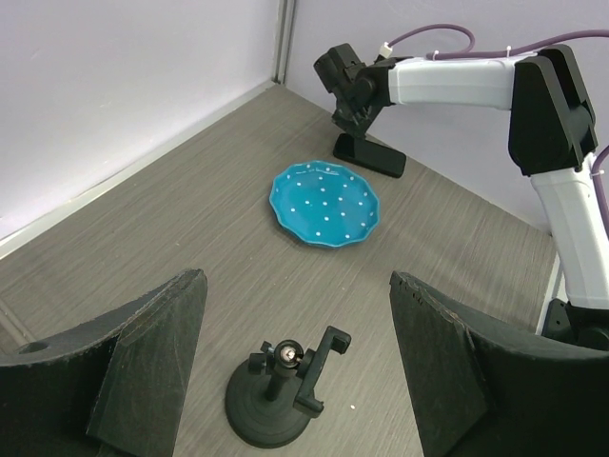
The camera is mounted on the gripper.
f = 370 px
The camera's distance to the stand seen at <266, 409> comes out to 0.448 meters.
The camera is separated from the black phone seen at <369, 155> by 0.774 meters.
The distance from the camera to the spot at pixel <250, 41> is 0.791 meters.
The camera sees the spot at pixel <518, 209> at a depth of 0.786 meters.
